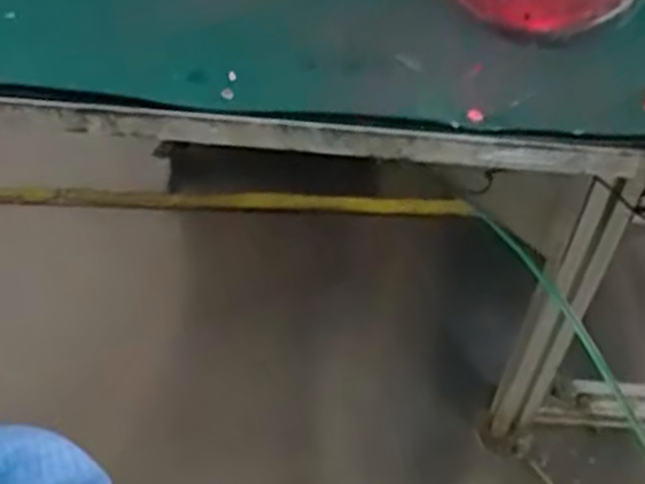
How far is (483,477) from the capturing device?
1.151 metres

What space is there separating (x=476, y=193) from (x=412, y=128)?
25.6cm

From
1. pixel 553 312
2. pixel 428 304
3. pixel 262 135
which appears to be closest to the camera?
pixel 262 135

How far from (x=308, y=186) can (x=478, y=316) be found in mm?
318

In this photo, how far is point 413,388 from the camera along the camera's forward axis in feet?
4.275

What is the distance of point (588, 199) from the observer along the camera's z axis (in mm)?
701

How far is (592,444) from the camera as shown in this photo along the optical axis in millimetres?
1133

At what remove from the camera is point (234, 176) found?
133.8cm

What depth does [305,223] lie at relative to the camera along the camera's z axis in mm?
1348

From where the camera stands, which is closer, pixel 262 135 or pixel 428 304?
pixel 262 135

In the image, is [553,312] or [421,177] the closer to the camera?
[553,312]

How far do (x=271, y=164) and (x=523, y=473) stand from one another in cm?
55.3

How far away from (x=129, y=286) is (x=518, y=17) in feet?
3.327

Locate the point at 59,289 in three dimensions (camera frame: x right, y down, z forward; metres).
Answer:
(-0.415, 0.073, 1.393)

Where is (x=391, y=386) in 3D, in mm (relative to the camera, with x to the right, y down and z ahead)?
(103, 213, 1310)

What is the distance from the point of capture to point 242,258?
4.455 ft

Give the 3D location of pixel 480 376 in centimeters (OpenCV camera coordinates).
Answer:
(22.7, 19.2, 127.3)

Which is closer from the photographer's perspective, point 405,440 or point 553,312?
point 553,312

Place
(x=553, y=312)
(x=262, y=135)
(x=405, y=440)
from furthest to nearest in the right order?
(x=405, y=440), (x=553, y=312), (x=262, y=135)

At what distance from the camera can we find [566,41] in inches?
18.39

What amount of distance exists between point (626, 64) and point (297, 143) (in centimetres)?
18.4

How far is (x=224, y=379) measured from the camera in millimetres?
1374

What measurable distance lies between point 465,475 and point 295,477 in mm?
259
